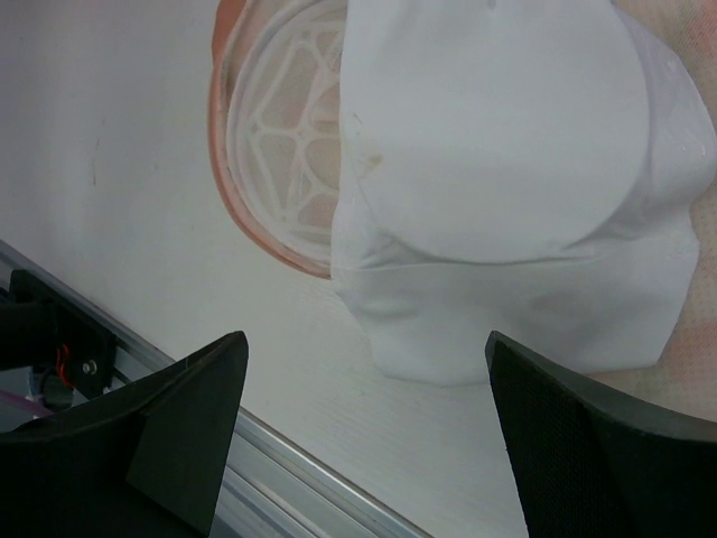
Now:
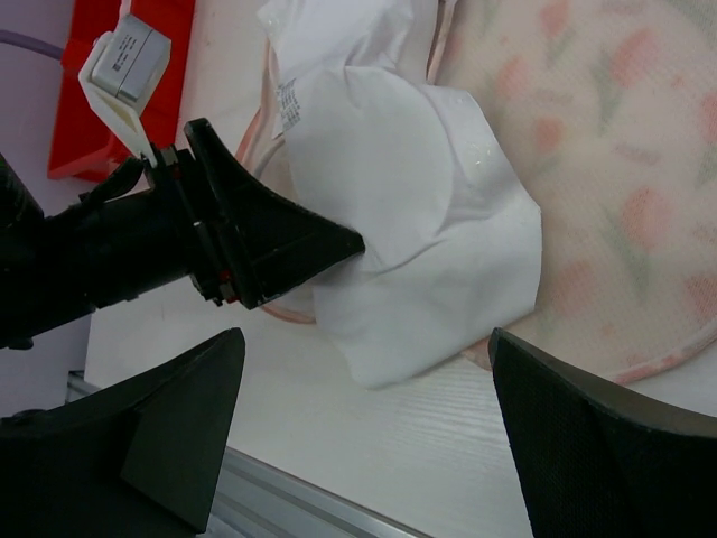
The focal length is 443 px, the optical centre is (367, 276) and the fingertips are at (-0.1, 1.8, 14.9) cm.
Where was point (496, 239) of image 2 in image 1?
[637, 270]
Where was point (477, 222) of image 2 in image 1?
[619, 242]
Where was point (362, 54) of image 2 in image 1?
out of view
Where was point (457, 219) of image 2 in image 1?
[602, 234]
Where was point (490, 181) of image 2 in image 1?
[672, 198]
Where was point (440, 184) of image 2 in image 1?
[608, 187]
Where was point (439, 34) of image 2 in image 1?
out of view
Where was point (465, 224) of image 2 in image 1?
[605, 243]
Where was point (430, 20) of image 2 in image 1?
out of view
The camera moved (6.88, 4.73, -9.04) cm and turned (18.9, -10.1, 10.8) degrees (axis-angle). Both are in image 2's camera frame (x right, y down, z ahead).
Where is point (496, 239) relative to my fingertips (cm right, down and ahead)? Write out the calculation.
Match in image 1: (637, 270)
Lens distortion: small
Without the rotation = (637, 270) rotated by (-18.9, 10.1, -10.8) degrees = (778, 361)
Parallax in x = 778 − 496 = 282 px
Pixels from centre = 778 − 367 = 411 px
Depth = (focal length × move right − pixels from centre × move ahead) / parallax = (443 × 6.88 − 411 × (-9.04)) / 282 = (3047.84 − (-3715.44)) / 282 = 6763.28 / 282 = 24.0 cm
Right of the camera = (x − centre x) × depth / focal length = (496 − 367) × 24.0 / 443 = 7.0 cm
Down from the camera = (y − centre y) × depth / focal length = (239 − 276) × 24.0 / 443 = -2.0 cm
Offset = (right, down, depth) − fingertips = (7.0, -2.0, 24.0) − (-0.1, 1.8, 14.9) = (7.1, -3.8, 9.1) cm
Between the fingers? no
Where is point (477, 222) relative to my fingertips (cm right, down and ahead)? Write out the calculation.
Match in image 1: (619, 242)
Lens distortion: small
Without the rotation = (619, 242) rotated by (-18.9, 10.1, -10.8) degrees = (741, 333)
Parallax in x = 741 − 477 = 264 px
Pixels from centre = 741 − 367 = 374 px
Depth = (focal length × move right − pixels from centre × move ahead) / parallax = (443 × 6.88 − 374 × (-9.04)) / 264 = (3047.84 − (-3380.96)) / 264 = 6428.8 / 264 = 24.4 cm
Right of the camera = (x − centre x) × depth / focal length = (477 − 367) × 24.4 / 443 = 6.1 cm
Down from the camera = (y − centre y) × depth / focal length = (222 − 276) × 24.4 / 443 = -3.0 cm
Offset = (right, down, depth) − fingertips = (6.1, -3.0, 24.4) − (-0.1, 1.8, 14.9) = (6.2, -4.8, 9.5) cm
Between the fingers? no
